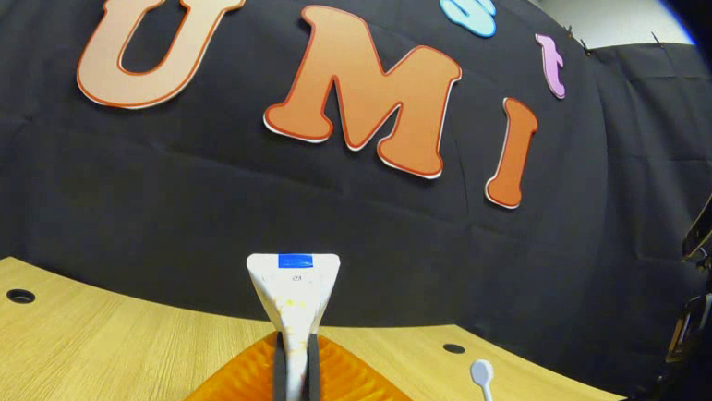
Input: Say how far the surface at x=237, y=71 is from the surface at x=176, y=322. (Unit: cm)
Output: 56.6 cm
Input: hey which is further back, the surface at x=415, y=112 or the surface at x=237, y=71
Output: The surface at x=415, y=112
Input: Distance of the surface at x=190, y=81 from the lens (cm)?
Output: 44.3 cm
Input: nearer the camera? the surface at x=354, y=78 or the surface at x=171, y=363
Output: The surface at x=171, y=363
